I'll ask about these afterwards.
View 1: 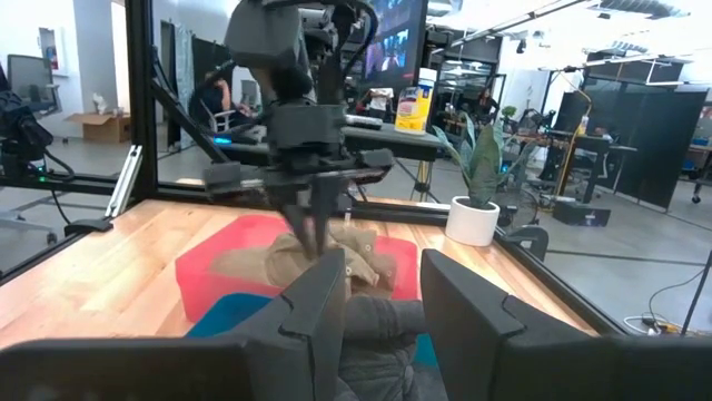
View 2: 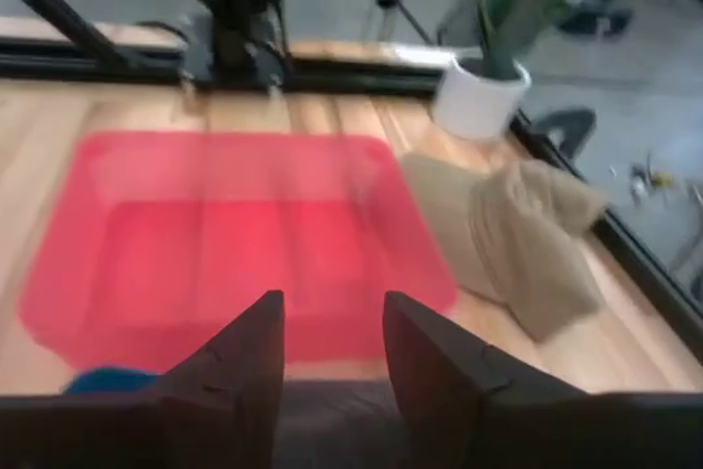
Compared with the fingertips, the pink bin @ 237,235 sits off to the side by 0.064 meters to the left.
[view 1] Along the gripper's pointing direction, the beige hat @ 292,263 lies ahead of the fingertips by 0.217 meters.
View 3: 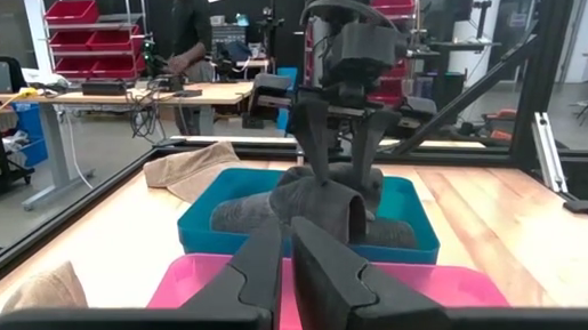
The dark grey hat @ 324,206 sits 0.246 meters from the gripper's fingertips.
